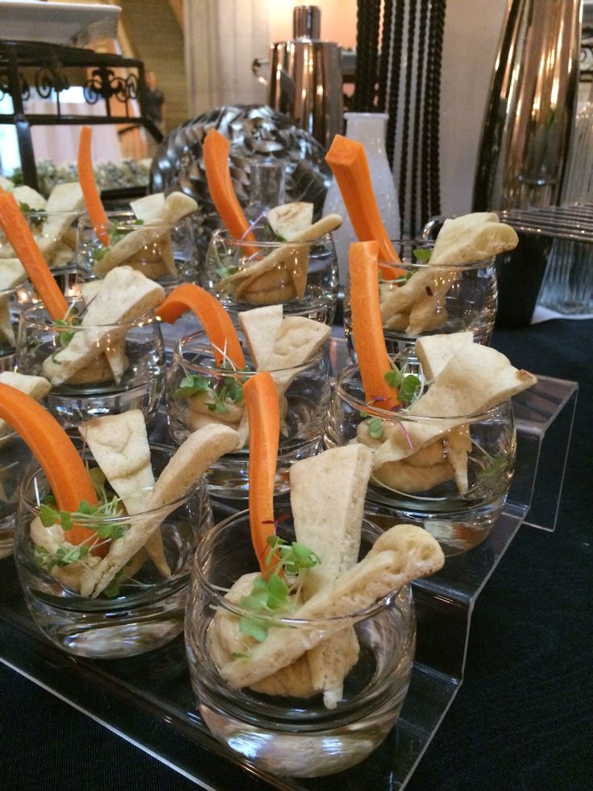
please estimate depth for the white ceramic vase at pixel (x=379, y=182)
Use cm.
78 centimetres.
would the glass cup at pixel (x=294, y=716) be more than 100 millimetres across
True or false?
False.
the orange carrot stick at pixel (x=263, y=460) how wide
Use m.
0.01 metres.
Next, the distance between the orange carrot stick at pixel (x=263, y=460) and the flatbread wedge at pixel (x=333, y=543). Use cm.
4 centimetres.
